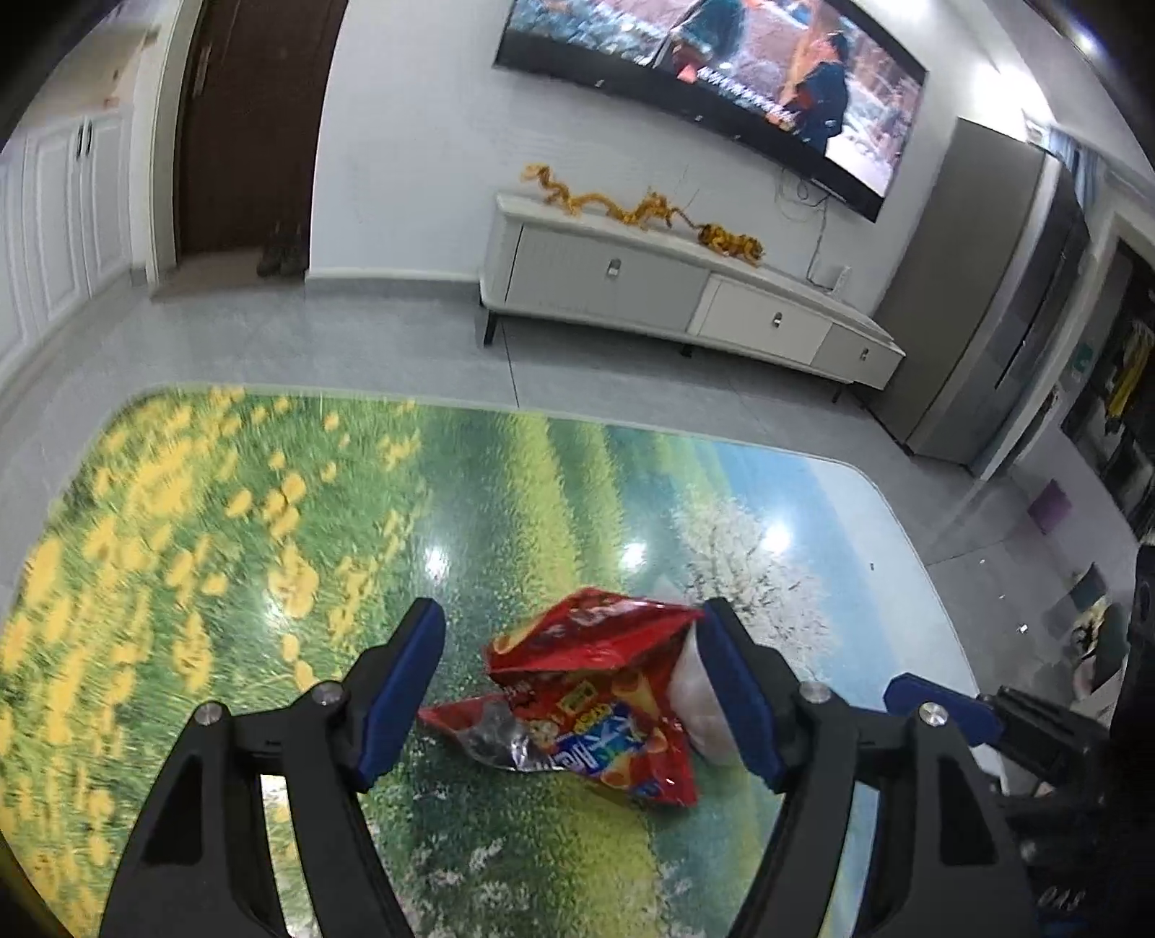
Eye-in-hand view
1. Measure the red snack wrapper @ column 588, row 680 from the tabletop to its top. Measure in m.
About 0.063 metres.
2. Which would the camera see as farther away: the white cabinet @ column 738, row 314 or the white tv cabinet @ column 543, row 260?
The white cabinet.
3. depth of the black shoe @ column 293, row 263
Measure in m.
About 1.261 metres.
